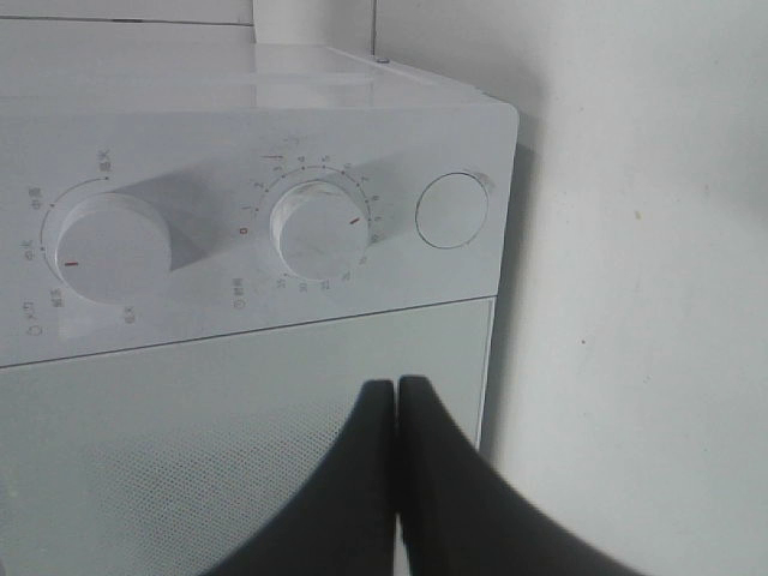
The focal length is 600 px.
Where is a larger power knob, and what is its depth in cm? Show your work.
Pixel: (318, 228)
Edge pixels: (284, 194), (349, 266)
Size in the image = sqrt((349 - 284)**2 + (266 - 194)**2) = 97 px
Actual size ~ 3.8 cm
Depth = focal length * actual size / size in the image = 600 * 3.8 / 97 = 23.5 cm
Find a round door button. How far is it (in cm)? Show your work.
Pixel: (451, 210)
Edge pixels: (434, 246), (469, 176)
Size in the image = sqrt((469 - 434)**2 + (246 - 176)**2) = 78 px
Actual size ~ 3.5 cm
Depth = focal length * actual size / size in the image = 600 * 3.5 / 78 = 26.9 cm
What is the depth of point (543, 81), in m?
0.271
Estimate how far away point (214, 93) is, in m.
0.251
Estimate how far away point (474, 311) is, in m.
0.293
